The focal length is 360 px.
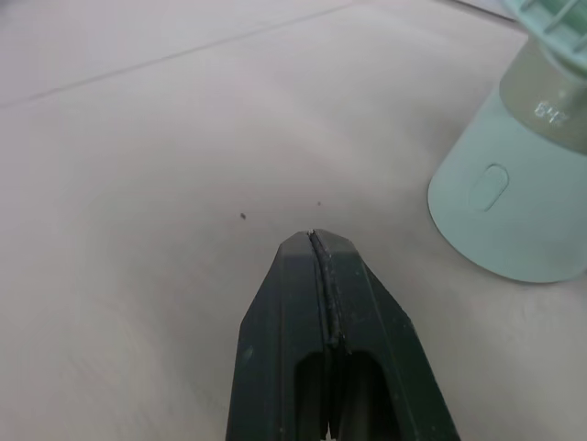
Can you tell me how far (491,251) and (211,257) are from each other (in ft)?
0.380

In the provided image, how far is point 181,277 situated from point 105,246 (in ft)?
0.118

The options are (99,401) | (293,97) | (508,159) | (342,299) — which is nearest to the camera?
(342,299)

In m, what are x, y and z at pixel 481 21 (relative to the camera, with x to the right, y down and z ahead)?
(0.182, -0.194, 0.349)

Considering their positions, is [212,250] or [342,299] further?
[212,250]

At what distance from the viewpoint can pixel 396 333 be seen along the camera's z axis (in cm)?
6.2

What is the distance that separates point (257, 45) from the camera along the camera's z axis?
279 mm

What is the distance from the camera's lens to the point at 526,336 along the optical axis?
0.134 meters

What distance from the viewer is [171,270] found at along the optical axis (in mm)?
140

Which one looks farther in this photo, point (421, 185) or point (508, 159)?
point (421, 185)

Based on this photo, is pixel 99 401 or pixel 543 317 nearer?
pixel 99 401

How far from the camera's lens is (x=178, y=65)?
251 mm

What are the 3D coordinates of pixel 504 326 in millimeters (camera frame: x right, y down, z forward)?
(80, 41, 136)

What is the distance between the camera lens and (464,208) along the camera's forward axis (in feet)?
0.507

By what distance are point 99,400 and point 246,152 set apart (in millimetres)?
128

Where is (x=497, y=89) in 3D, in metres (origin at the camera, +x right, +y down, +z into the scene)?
(0.081, -0.052, 0.142)

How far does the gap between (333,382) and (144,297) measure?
9.4 cm

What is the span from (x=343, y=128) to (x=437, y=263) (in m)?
0.099

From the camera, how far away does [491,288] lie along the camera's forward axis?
0.147m

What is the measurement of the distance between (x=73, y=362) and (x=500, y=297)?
0.158 metres

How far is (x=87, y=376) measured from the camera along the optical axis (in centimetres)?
11.3

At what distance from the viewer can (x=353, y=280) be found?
0.227 ft

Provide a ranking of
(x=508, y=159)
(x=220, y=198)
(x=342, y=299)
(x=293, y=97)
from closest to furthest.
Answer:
(x=342, y=299) → (x=508, y=159) → (x=220, y=198) → (x=293, y=97)
